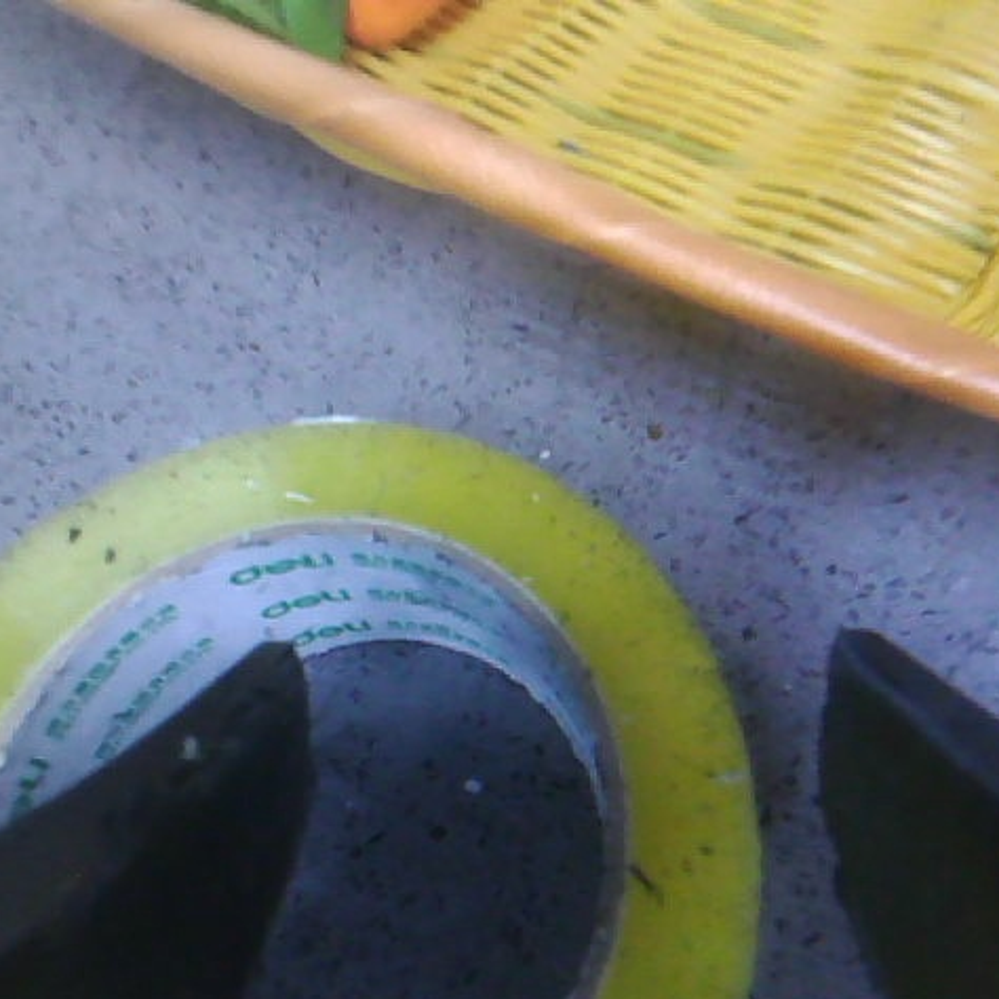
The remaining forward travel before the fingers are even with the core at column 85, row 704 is 1.9 cm.
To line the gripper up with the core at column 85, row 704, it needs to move 6.0 cm to the left.
